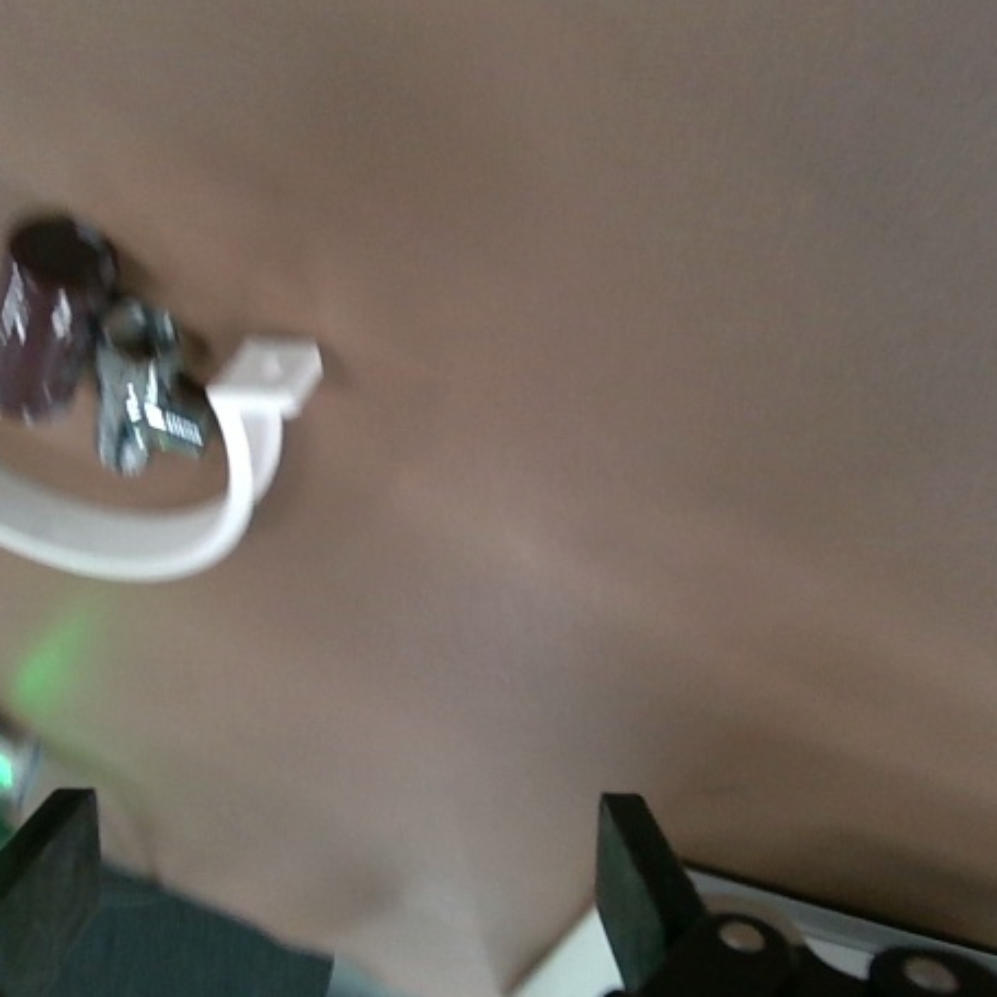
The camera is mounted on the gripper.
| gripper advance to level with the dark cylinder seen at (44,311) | 7.3 centimetres |
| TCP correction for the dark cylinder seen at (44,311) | left 8.5 centimetres; up 11.1 centimetres |
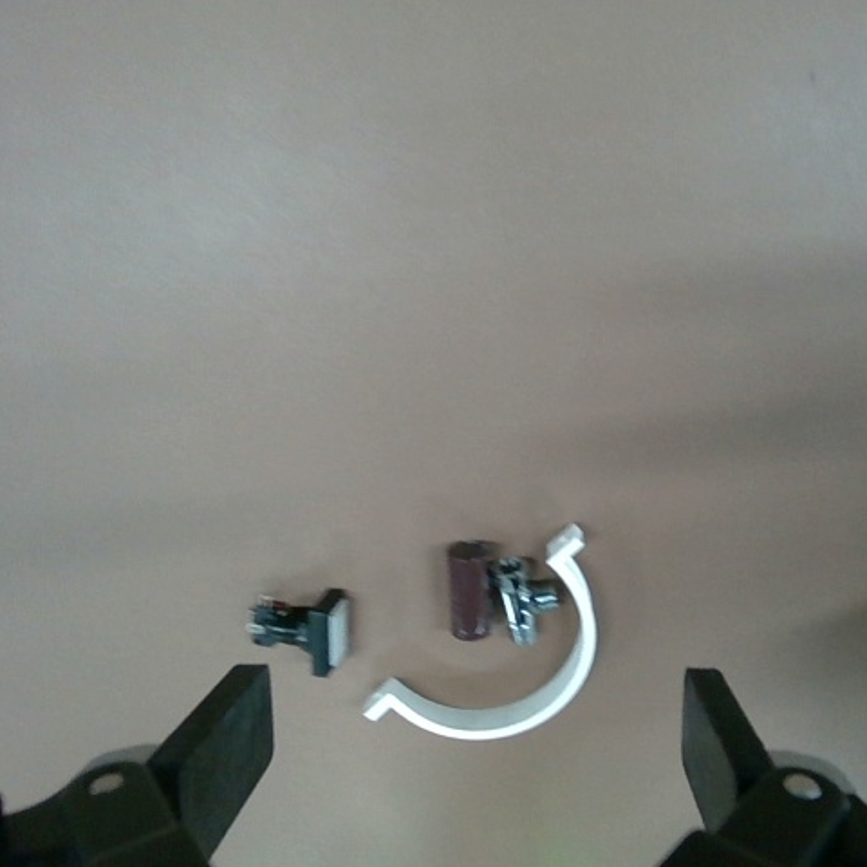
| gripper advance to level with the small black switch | 29.0 centimetres |
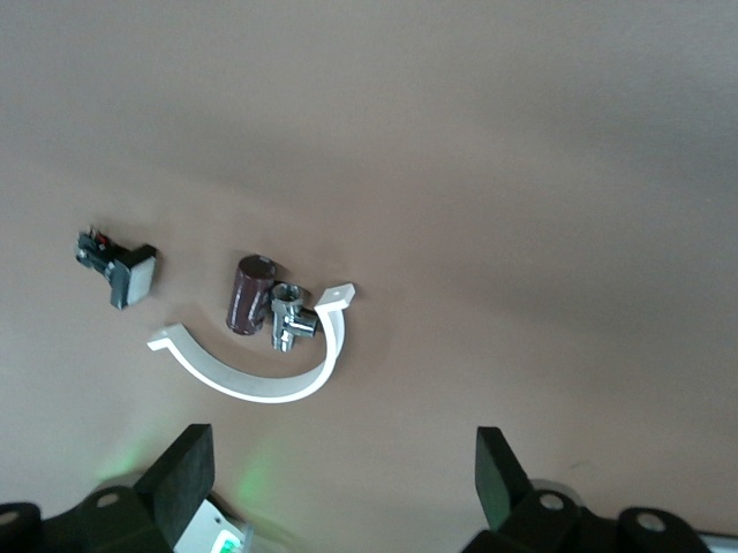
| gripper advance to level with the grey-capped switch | 18.2 centimetres |
